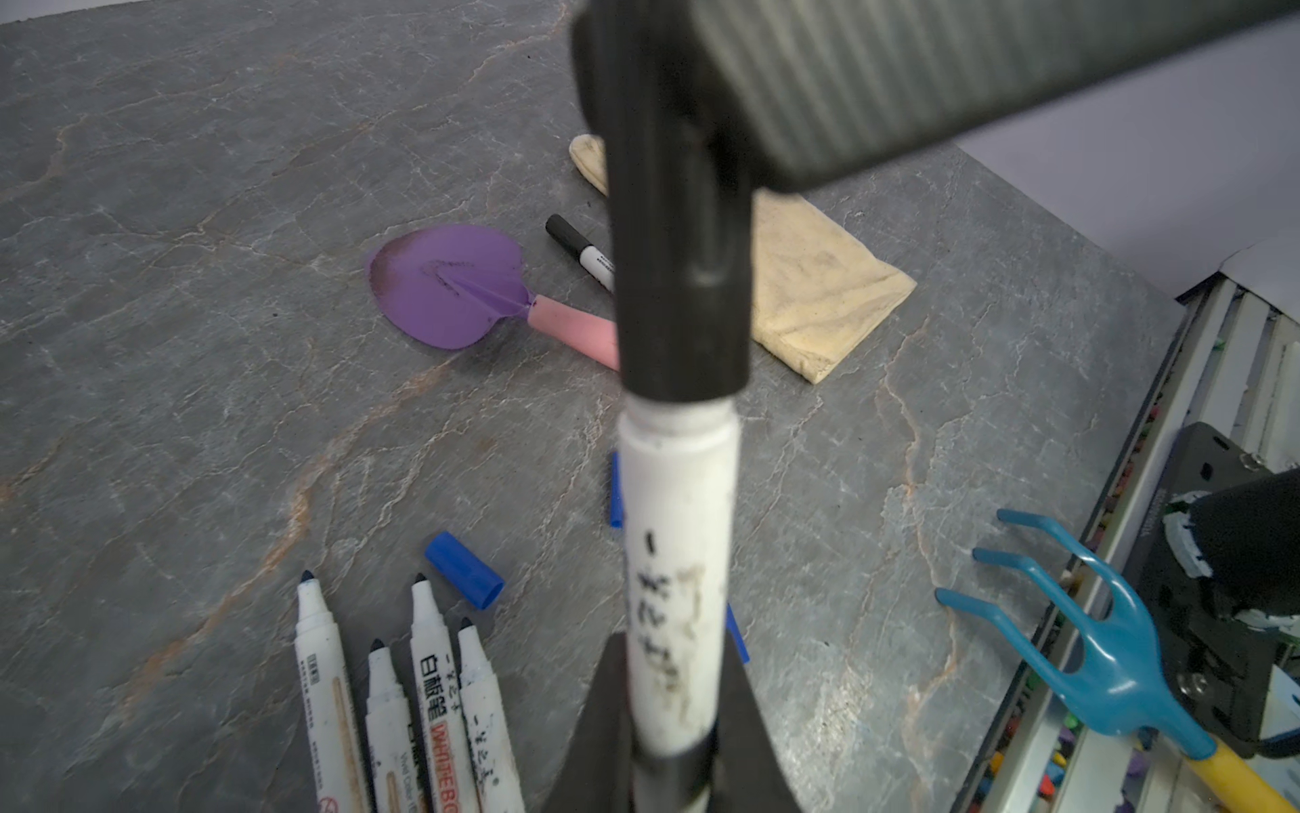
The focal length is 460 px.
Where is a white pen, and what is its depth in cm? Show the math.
Pixel: (679, 585)
Endpoints: (627, 602), (726, 602)
Apparent size = 726 - 627 = 99 px
Physical size ≈ 1.2 cm
Distance from the camera = focal length × physical size / apparent size = 460 × 1.2 / 99 = 5.6 cm
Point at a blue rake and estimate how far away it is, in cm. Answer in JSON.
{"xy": [1097, 634], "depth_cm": 21.2}
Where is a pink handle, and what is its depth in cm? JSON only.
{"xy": [575, 331], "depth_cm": 24.1}
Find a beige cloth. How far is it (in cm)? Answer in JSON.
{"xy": [823, 295], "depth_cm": 31.1}
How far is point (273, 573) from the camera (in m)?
0.19
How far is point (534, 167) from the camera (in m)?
0.34
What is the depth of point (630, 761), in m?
0.06
